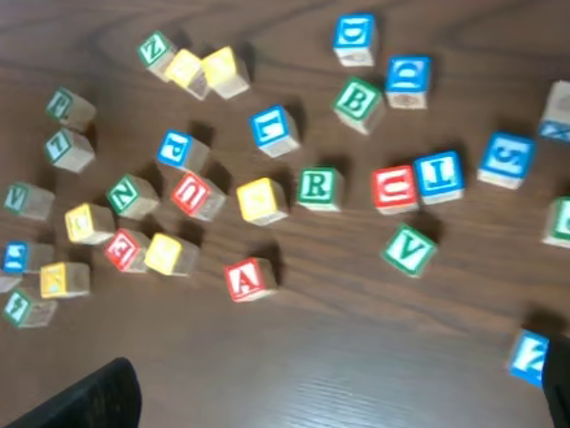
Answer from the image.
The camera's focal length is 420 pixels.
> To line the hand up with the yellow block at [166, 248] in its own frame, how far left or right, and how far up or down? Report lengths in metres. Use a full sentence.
The alignment correction needed for the yellow block at [166, 248] in the gripper frame is 0.144 m to the left and 0.097 m down.
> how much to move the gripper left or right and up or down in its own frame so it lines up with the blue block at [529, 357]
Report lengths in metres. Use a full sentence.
The sideways and vertical offset from the gripper's axis to the blue block at [529, 357] is 0.133 m to the right and 0.120 m down.
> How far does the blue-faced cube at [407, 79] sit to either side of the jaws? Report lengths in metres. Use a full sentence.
The arm's lateral step to align the jaws with the blue-faced cube at [407, 79] is 0.061 m to the right.
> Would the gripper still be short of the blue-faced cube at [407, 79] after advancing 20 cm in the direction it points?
Yes
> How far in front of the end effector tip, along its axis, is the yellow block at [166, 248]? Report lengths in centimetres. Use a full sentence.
The forward offset of the yellow block at [166, 248] from the gripper's fingertips along the tool axis is 25.9 cm.
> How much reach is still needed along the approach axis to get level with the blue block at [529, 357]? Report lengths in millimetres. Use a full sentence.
The blue block at [529, 357] lies ahead of the gripper tips, along the gripper axis, by 147 mm.
